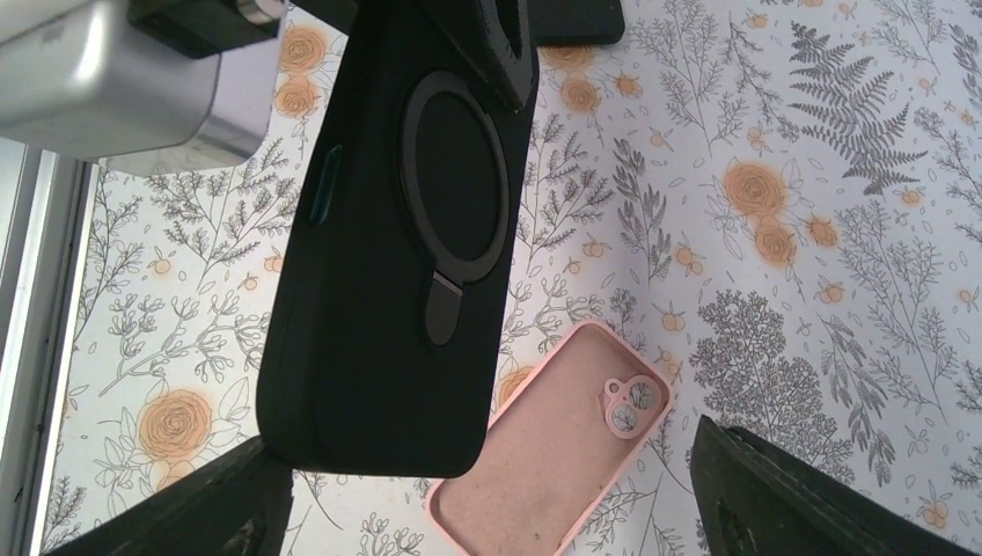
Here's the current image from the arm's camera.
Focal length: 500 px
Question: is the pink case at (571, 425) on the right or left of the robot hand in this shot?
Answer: right

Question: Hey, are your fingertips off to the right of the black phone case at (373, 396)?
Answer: Yes.

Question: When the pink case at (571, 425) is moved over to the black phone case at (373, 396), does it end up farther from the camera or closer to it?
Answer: closer

